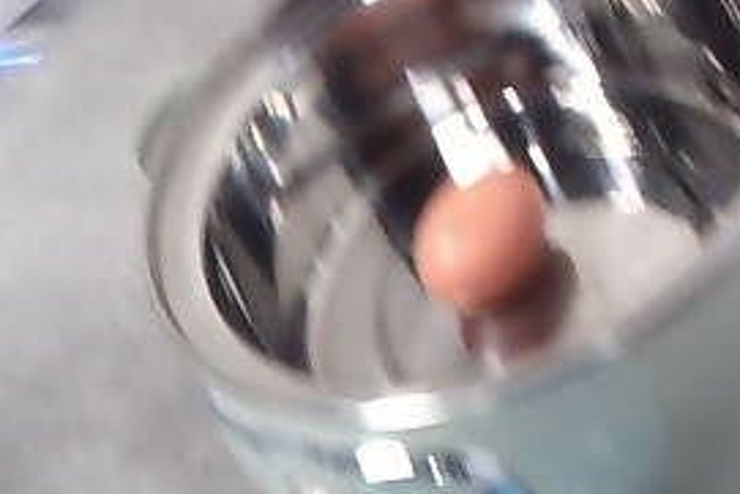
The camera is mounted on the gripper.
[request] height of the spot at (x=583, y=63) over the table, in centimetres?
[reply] 8.2
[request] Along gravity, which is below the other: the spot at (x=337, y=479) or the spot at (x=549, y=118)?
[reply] spot at (x=549, y=118)
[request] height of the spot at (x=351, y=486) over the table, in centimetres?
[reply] 10.3
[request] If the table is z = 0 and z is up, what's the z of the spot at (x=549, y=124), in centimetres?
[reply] 6.0
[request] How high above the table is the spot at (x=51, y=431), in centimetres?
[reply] 0.0
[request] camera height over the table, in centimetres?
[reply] 39.8
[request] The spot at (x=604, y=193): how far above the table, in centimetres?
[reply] 2.8
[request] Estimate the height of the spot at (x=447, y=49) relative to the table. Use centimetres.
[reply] 10.0
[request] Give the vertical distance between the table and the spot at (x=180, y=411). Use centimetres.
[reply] 0.0
